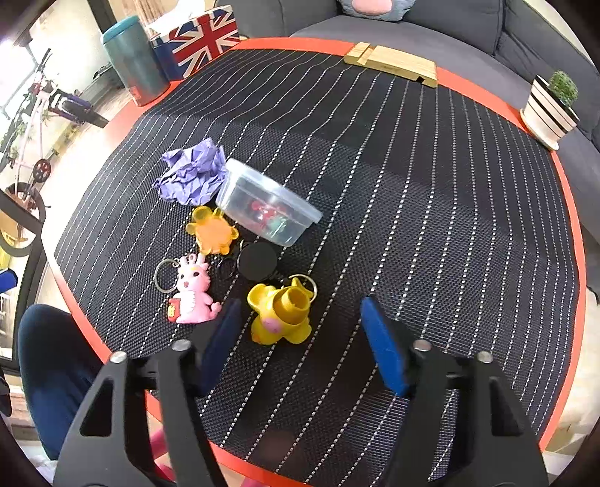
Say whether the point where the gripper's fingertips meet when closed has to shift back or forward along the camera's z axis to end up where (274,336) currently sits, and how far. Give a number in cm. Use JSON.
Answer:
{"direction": "back", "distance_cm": 2.0}

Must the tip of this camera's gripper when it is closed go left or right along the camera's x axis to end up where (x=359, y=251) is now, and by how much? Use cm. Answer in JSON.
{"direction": "right", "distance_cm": 3.5}

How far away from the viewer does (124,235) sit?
0.525 feet

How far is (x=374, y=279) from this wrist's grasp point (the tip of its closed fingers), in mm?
45

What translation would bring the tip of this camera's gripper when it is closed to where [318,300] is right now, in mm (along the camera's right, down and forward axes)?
(10, -3, 0)

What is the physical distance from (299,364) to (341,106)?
22.0 cm

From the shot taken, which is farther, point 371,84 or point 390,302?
point 371,84

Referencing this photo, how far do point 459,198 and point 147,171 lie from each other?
280 millimetres

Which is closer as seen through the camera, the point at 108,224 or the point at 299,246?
the point at 299,246

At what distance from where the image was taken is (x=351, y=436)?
95mm

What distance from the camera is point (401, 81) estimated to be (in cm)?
21.6

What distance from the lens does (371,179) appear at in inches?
6.09

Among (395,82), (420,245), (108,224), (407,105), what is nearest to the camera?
(420,245)

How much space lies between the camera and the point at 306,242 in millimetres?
144

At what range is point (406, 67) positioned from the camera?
0.210 m

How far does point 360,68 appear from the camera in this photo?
0.230 meters

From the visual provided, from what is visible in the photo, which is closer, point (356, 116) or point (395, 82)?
point (356, 116)

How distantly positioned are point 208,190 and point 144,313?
98mm

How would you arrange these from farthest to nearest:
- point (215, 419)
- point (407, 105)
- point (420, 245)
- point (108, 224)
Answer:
point (407, 105) → point (108, 224) → point (420, 245) → point (215, 419)

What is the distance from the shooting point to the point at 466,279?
12.4cm

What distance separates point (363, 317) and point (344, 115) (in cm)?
17.5

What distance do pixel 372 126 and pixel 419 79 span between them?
0.468ft

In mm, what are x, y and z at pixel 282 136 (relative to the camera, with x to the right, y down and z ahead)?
(-15, -87, 175)

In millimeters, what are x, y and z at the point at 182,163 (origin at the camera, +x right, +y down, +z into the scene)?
(-80, -54, 136)

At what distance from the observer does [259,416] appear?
104 mm

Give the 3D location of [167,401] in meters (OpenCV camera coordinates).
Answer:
(-0.037, 0.044, 0.045)

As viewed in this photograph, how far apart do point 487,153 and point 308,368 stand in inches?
9.91
